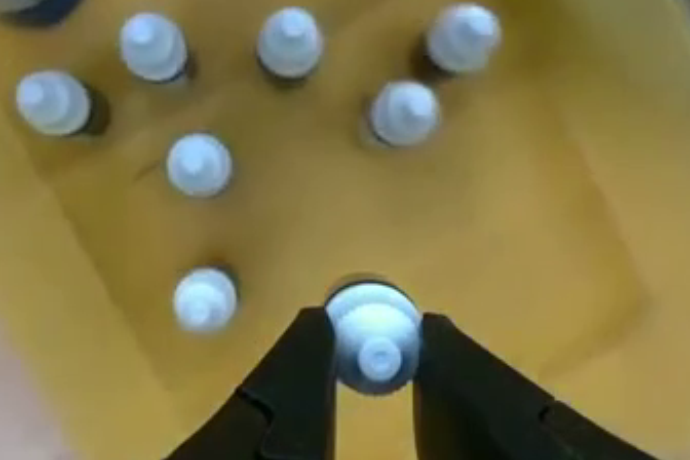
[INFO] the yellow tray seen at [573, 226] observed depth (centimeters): 23
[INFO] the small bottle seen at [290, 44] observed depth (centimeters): 18
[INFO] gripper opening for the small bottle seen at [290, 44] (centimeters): 2
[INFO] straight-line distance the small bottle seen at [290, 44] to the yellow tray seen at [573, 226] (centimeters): 12
